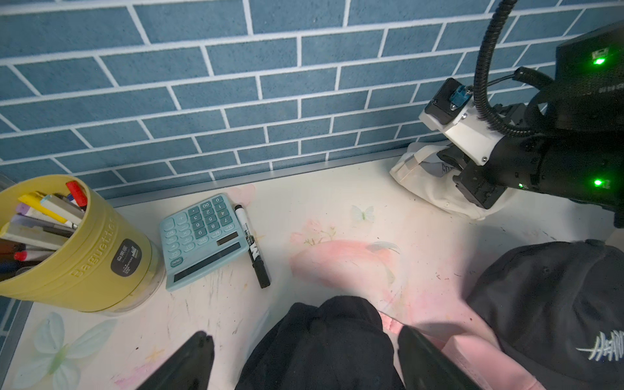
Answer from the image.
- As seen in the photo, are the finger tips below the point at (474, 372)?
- no
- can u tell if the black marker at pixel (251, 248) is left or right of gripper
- left
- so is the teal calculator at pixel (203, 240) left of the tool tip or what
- yes
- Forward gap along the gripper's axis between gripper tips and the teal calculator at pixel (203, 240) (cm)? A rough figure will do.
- 22 centimeters
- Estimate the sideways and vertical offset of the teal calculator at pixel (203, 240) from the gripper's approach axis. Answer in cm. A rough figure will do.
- left by 16 centimeters, then down by 11 centimeters
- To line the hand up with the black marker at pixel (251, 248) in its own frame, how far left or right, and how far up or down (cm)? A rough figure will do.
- left by 9 centimeters, then down by 12 centimeters
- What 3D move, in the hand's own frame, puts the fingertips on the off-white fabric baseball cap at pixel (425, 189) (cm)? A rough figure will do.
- right by 21 centimeters, then down by 5 centimeters, then forward by 29 centimeters
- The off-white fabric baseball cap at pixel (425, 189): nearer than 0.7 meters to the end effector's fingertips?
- yes
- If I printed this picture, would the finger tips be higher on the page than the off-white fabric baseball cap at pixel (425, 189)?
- no
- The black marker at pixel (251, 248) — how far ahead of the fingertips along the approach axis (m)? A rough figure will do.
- 0.22 meters
